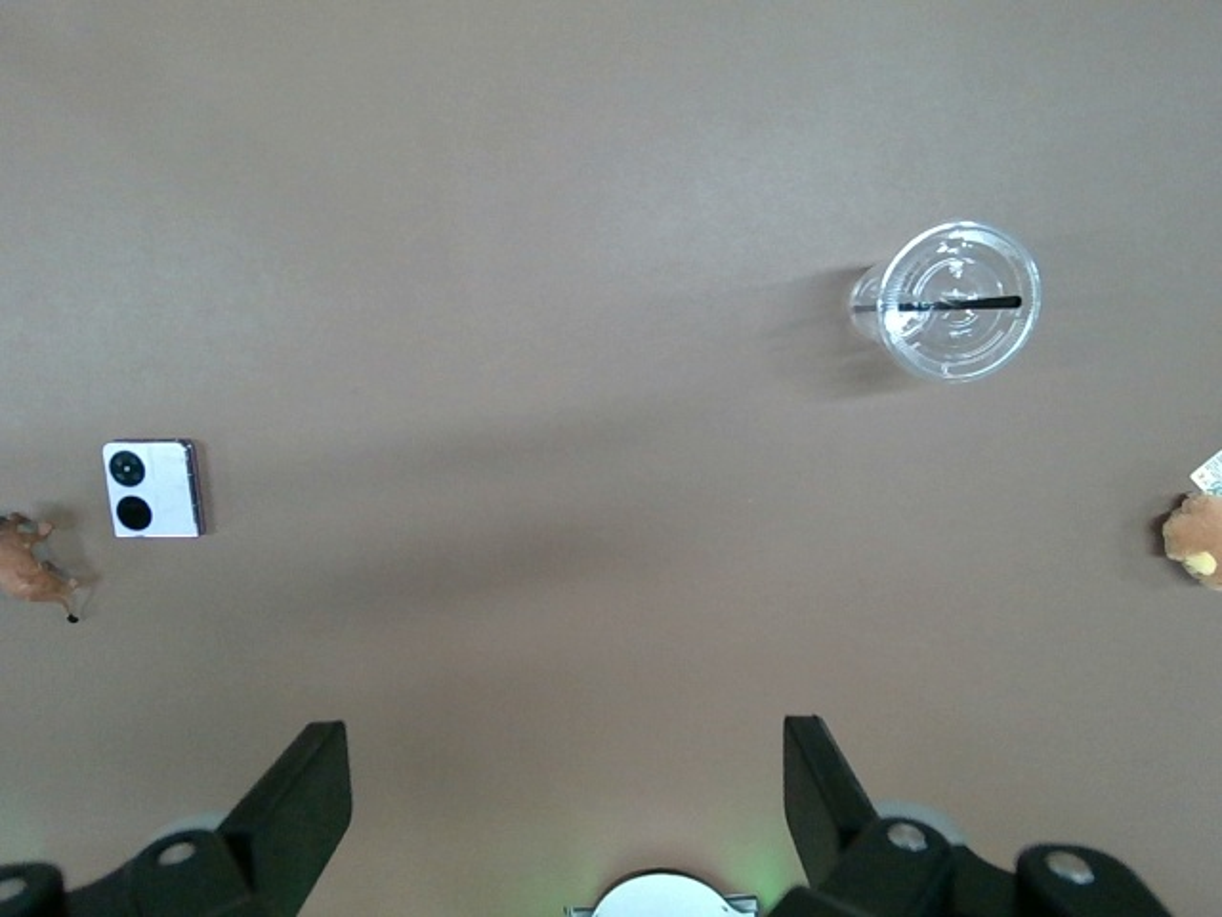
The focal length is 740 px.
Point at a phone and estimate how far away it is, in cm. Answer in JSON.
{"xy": [153, 491], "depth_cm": 62.9}
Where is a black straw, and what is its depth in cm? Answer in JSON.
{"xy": [948, 304], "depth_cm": 45.8}
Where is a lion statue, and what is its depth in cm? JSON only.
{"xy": [35, 562], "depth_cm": 63.4}
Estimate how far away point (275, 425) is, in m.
0.627
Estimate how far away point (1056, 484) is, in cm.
60.8
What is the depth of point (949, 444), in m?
0.605
